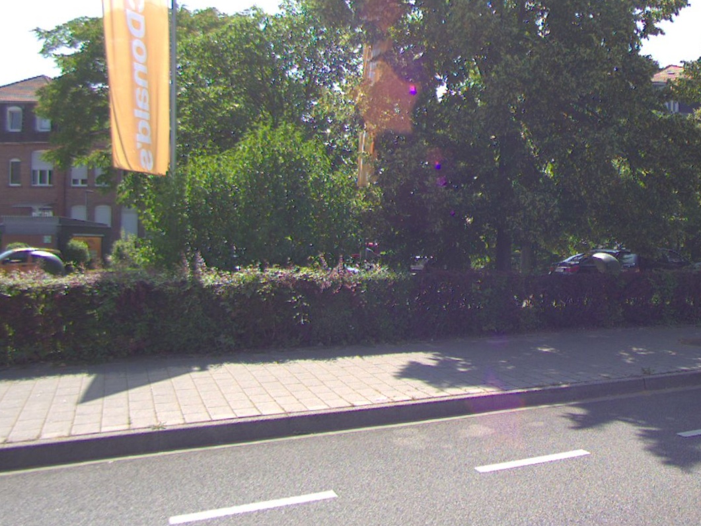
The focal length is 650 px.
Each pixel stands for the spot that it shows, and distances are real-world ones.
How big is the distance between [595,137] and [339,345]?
16.4 feet

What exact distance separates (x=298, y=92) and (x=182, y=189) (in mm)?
8916

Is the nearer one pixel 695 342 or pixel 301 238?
pixel 695 342

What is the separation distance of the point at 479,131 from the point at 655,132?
3.99 m

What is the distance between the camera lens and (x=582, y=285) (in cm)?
1028

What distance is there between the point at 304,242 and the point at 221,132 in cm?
751

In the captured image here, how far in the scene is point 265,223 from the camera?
10.0m

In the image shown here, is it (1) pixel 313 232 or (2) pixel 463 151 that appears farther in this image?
(2) pixel 463 151

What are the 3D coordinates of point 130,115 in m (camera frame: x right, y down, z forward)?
(-3.42, -2.25, 11.00)

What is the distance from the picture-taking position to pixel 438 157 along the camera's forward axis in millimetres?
11217

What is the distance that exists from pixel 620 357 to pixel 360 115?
243 inches

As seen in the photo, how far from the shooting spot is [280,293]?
8.77m

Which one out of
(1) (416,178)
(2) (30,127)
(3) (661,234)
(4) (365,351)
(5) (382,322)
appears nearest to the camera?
(4) (365,351)

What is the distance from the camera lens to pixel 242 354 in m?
8.36

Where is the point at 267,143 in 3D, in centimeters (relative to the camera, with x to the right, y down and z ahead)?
(-126, -182, 1058)

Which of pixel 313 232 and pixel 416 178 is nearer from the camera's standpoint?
pixel 313 232

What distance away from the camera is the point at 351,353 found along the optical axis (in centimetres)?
812

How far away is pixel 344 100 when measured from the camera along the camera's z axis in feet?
44.0

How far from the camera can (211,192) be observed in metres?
10.4

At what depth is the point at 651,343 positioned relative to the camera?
29.0ft

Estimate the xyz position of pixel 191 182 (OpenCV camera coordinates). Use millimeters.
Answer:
(-2316, -1169, 10280)

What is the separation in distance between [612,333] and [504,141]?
3860 millimetres

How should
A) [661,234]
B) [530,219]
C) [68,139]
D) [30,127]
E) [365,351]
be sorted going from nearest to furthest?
[365,351] → [530,219] → [661,234] → [68,139] → [30,127]
